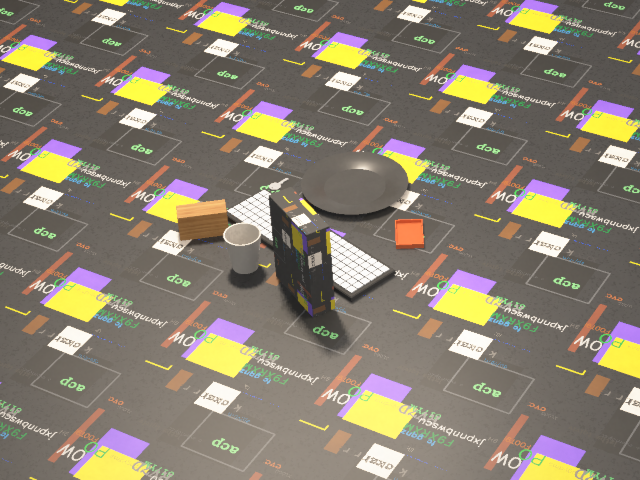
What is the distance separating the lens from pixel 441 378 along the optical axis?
3.27m

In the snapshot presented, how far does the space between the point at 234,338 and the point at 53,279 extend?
1.516ft

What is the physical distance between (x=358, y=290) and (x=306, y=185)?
1.322ft

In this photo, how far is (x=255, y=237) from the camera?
3567 millimetres

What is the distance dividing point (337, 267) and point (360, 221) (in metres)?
0.19

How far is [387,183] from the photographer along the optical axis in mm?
3790

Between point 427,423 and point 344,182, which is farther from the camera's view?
point 344,182

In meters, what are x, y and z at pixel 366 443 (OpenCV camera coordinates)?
(0.089, 0.388, 3.136)

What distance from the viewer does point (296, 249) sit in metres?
3.38

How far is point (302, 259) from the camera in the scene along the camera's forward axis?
11.062 feet

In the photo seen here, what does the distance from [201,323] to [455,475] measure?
0.68 m

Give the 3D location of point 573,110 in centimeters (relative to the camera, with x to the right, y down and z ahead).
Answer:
(61.5, -31.4, 399.2)

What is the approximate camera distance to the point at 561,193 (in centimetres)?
372.9

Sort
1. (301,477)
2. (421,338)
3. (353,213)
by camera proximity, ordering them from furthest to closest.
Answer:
(353,213) > (421,338) > (301,477)

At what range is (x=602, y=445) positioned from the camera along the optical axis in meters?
3.10

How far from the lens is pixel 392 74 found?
4.17 metres

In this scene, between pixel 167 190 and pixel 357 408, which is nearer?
pixel 357 408

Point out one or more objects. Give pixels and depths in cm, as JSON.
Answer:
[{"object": "cup", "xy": [243, 246], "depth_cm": 350.5}, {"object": "tray", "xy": [409, 233], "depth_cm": 364.0}]
